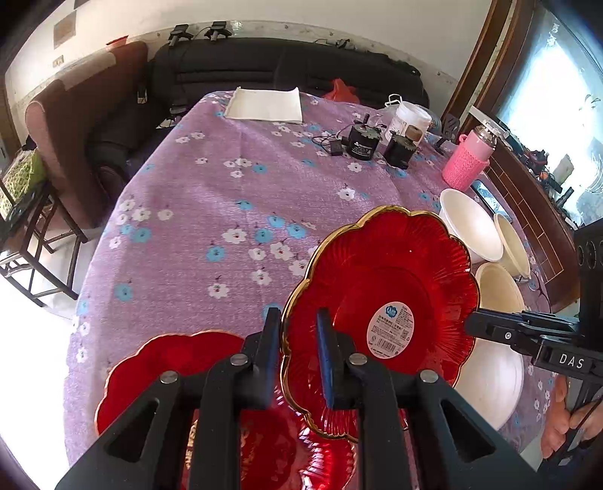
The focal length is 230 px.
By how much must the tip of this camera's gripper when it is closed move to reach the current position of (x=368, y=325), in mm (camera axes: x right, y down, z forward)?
(47, 14, 20)

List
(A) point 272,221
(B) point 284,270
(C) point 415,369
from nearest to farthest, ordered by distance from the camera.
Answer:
1. (C) point 415,369
2. (B) point 284,270
3. (A) point 272,221

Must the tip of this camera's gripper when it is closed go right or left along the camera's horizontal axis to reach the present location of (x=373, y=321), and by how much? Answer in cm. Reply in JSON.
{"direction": "right", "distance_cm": 5.2}

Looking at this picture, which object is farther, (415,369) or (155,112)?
(155,112)

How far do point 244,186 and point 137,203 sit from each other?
15.5 cm

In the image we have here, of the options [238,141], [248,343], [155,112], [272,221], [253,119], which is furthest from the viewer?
[155,112]

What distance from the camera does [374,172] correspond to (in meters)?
0.394

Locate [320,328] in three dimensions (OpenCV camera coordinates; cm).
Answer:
(0.9, 3.3, 10.0)

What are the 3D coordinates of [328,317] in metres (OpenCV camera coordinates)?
(0.014, 0.030, 0.109)

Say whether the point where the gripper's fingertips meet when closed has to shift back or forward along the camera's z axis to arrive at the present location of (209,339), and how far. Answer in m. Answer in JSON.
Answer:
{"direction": "forward", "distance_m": 0.029}

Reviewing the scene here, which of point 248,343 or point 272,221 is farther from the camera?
point 272,221

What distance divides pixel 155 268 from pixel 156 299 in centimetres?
3.7

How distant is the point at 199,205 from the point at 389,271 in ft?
0.788

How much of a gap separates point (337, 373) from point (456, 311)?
0.463ft

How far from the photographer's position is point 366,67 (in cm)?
105.4

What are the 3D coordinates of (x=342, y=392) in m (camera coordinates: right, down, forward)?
(0.014, 0.046, 0.067)

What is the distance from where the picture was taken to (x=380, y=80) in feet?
3.628

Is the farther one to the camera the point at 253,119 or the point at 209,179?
the point at 253,119

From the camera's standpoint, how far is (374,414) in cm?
5.3

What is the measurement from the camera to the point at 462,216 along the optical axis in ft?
1.142

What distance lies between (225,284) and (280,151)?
25.7cm

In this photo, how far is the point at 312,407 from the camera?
0.115m

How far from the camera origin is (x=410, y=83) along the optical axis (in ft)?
3.657

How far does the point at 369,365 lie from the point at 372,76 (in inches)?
62.92

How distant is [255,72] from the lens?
40.60 inches

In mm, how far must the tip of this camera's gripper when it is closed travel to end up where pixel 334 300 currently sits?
25

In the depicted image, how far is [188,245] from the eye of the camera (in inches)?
9.64
